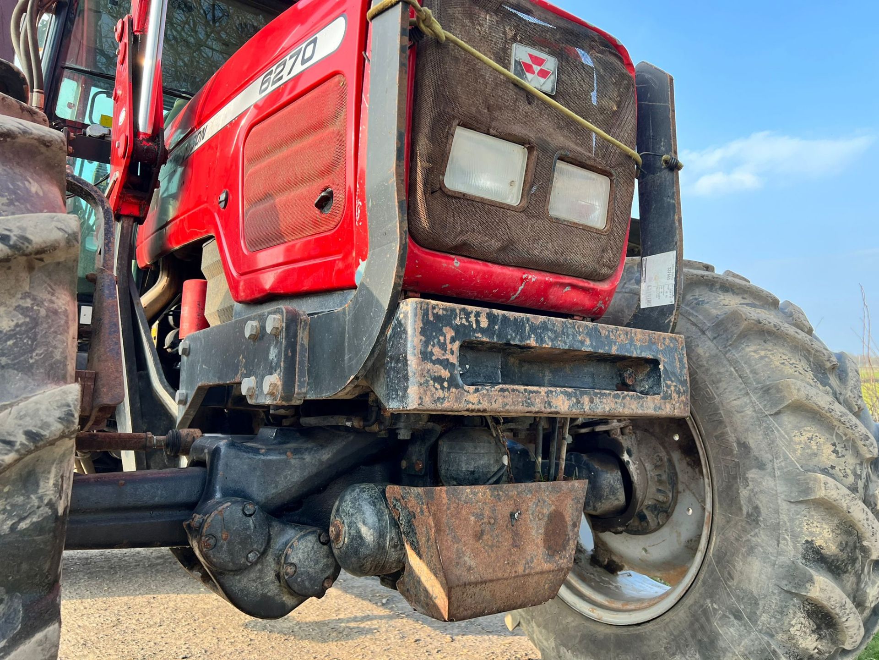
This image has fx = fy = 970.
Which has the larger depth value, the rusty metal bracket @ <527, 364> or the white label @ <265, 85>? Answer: the white label
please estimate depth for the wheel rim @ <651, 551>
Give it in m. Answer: approx. 2.725 m
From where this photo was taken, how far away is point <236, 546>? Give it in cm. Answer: approx. 209.0 cm
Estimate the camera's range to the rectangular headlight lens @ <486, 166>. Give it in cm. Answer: approx. 216.1 cm
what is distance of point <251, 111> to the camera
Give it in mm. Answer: approx. 2458 mm
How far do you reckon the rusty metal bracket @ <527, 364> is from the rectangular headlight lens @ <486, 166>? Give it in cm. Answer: approx. 45.4 cm
